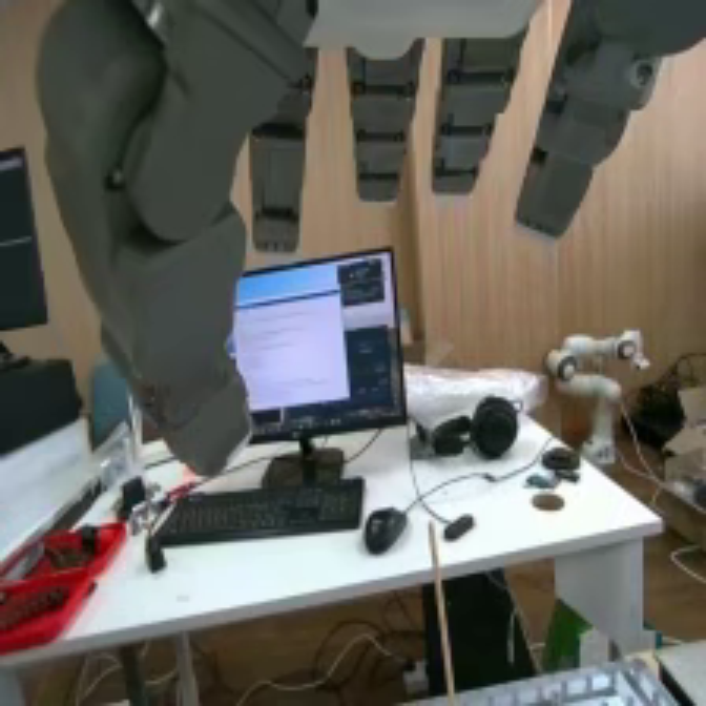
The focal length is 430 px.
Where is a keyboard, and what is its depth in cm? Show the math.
Location: (200, 518)
Opposite edges: (161, 523), (361, 503)
Apparent size = √((361 - 161)² + (523 - 503)²) = 201 px
Physical size ≈ 44.7 cm
Depth = focal length × physical size / apparent size = 430 × 44.7 / 201 = 95.6 cm
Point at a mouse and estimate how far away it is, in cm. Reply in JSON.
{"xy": [382, 527], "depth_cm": 78.1}
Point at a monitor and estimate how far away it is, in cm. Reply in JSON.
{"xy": [316, 348], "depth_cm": 105.9}
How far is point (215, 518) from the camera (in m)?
0.928
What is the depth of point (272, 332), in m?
1.069
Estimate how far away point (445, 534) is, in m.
0.787
